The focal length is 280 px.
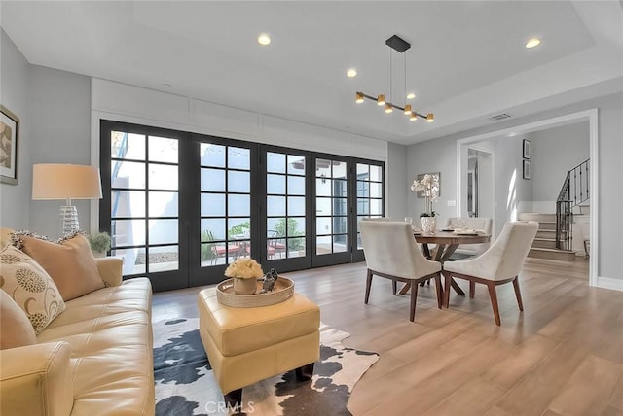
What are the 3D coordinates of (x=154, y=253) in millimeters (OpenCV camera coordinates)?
(-1945, 560, 3473)

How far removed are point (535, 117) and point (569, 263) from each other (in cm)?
297

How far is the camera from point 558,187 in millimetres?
7559

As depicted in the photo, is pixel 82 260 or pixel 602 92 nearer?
pixel 82 260

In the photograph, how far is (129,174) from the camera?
3.33 m

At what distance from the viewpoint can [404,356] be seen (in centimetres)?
193

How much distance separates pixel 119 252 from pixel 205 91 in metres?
2.20

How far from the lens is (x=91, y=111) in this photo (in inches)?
123

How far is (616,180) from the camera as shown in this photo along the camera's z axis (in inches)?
142

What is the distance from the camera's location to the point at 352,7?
257 centimetres

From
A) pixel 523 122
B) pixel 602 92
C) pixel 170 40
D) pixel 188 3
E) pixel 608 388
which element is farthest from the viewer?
pixel 523 122

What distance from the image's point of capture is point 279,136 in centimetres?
445

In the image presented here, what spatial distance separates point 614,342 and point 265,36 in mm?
4065

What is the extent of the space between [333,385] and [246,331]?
2.07 ft

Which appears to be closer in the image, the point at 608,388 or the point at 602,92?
the point at 608,388

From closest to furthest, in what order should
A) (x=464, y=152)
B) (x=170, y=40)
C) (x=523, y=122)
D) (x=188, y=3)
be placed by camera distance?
1. (x=188, y=3)
2. (x=170, y=40)
3. (x=523, y=122)
4. (x=464, y=152)

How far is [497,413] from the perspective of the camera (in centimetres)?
138

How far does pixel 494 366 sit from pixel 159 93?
14.0 ft

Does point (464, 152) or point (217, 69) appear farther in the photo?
point (464, 152)

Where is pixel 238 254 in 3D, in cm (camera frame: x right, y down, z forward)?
(-106, 68, 410)

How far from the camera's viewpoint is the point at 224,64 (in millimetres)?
3455

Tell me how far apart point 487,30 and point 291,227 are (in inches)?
139

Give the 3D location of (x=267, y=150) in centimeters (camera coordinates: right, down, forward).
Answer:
(-69, -90, 435)
